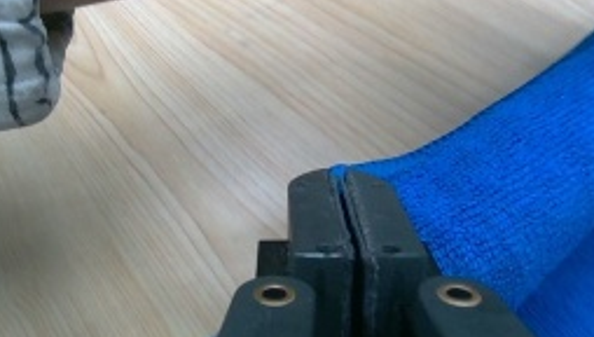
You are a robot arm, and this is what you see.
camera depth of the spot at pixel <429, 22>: 27.0 centimetres
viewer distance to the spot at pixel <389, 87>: 23.7 centimetres
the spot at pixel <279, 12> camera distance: 28.6 centimetres
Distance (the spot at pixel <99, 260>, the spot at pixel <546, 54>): 22.0 centimetres
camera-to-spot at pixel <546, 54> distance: 24.5 centimetres
